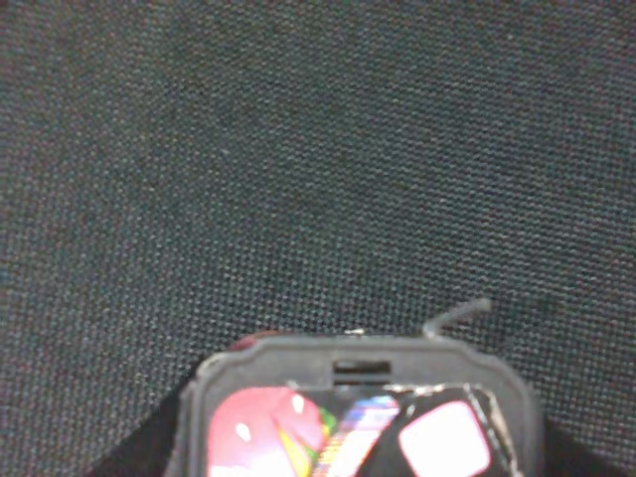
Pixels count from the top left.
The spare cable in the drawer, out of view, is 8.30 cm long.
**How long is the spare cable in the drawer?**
8.30 cm

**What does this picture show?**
A grey-rimmed object with pink, green and multicoloured shapes on its face sits at the bottom edge, against a dark woven surface.

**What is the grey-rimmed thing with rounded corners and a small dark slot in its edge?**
a case-like object with a colourful face

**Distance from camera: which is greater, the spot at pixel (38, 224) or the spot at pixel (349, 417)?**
spot at pixel (38, 224)

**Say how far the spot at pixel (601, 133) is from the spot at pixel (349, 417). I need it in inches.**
4.4

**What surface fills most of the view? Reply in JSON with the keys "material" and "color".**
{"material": "woven fabric", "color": "black"}

